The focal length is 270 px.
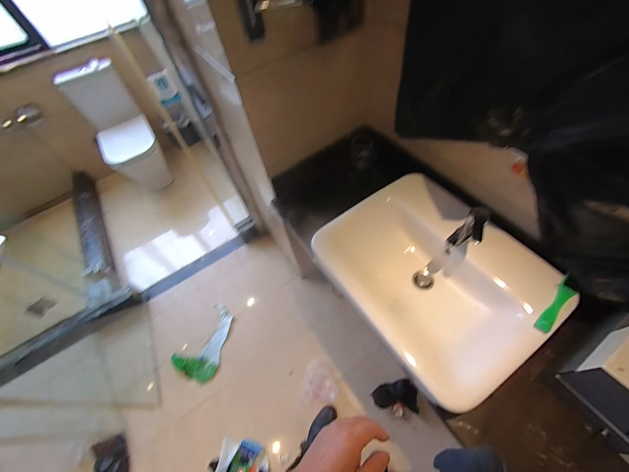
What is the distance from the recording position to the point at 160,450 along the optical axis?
1282 millimetres

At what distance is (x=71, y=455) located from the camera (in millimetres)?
1292

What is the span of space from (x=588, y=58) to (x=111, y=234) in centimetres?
299.6

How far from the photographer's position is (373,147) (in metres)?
1.06

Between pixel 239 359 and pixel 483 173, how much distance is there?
1.43m

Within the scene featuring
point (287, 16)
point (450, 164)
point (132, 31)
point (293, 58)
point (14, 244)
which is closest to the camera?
point (287, 16)

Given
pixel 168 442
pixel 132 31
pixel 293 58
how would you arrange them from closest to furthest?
1. pixel 293 58
2. pixel 168 442
3. pixel 132 31

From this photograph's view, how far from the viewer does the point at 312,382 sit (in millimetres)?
1305

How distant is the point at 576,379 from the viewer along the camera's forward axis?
0.52m

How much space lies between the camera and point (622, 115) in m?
0.45

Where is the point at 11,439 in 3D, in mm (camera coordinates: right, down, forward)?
(-1523, 1021, 1349)

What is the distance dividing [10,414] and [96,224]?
124.0 cm

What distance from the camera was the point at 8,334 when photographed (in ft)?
5.18

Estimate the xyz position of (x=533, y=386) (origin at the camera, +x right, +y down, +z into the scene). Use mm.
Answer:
(496, 341, 609)

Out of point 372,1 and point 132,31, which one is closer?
point 372,1

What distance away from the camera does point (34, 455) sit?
1.29 m

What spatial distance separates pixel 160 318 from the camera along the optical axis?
1660 millimetres

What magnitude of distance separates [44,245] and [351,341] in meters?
2.08

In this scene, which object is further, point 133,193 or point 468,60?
point 133,193

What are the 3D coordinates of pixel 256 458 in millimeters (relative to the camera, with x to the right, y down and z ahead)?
(-261, 997, 1201)

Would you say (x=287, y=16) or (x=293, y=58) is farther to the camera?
(x=293, y=58)

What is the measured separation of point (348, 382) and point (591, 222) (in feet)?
3.74

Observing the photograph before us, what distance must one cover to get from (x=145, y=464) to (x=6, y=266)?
129.3cm
